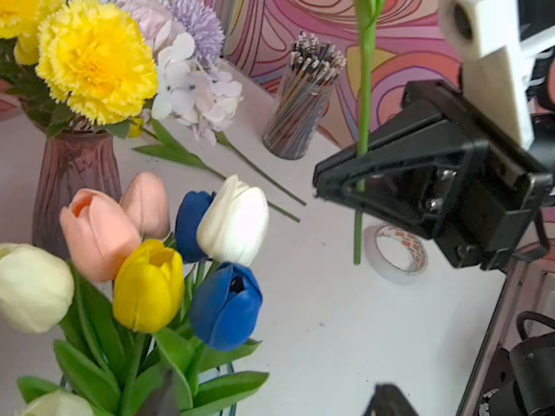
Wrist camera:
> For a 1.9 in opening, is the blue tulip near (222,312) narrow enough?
Yes.
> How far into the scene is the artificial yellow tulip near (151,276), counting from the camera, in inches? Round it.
8 in.
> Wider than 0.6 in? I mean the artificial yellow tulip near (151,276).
Yes.
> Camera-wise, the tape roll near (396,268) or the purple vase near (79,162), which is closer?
The purple vase.
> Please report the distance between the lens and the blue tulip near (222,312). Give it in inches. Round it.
8 in.
